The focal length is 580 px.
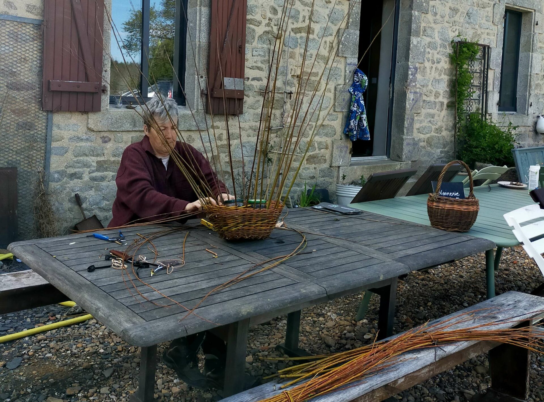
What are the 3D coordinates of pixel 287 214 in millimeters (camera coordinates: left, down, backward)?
(-88, 76, -3322)

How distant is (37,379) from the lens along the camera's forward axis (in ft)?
9.16

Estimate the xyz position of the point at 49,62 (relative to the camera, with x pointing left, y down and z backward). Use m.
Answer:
(1.78, -1.11, -4.64)

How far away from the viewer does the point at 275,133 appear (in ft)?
20.7

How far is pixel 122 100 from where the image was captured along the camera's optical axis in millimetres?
5289

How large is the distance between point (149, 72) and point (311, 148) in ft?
6.69

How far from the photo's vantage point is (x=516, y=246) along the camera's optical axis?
6047mm

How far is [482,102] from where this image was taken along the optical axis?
8609 mm

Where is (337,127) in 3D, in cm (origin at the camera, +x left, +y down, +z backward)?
(-78, -87, -687)

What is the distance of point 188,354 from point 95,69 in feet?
10.2

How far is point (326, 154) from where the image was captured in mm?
6820

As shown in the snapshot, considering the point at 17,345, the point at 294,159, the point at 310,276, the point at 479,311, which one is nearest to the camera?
the point at 310,276

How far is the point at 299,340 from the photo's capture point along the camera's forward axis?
3.39m

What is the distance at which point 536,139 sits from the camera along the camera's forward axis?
980 centimetres

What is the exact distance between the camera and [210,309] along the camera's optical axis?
180 cm

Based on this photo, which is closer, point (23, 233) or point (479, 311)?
point (479, 311)

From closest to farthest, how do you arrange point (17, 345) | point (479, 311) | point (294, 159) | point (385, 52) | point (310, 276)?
point (310, 276)
point (479, 311)
point (17, 345)
point (294, 159)
point (385, 52)

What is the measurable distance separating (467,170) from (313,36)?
381cm

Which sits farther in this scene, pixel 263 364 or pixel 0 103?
pixel 0 103

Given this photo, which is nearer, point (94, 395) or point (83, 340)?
point (94, 395)

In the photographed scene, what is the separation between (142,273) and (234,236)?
56cm

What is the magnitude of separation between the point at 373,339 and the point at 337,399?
5.33ft

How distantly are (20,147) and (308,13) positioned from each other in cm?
343
